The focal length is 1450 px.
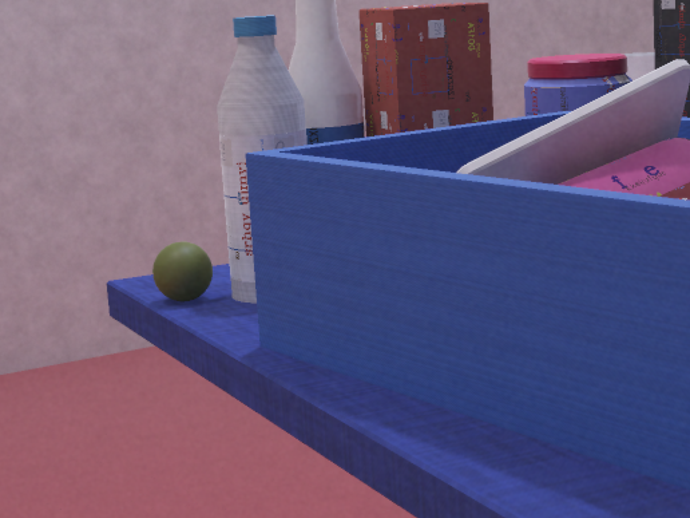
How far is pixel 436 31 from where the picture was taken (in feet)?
3.375

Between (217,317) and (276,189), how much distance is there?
16.2 cm

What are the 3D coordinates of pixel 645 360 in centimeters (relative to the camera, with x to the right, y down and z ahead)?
(12.8, 4.3, 61.3)

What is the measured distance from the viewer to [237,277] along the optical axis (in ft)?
3.370

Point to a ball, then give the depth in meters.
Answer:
[182,271], 1.019 meters

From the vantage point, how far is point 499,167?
80.4cm

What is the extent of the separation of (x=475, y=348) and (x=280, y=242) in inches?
7.26

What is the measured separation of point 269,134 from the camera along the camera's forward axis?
39.27 inches

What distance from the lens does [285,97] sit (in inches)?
39.41

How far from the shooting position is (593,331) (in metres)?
0.638

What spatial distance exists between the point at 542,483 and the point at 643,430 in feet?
0.162

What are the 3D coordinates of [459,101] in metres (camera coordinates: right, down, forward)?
(0.082, -0.114, 1.043)

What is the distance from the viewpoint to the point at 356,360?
0.806 m

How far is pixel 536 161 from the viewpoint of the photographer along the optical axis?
82.0cm
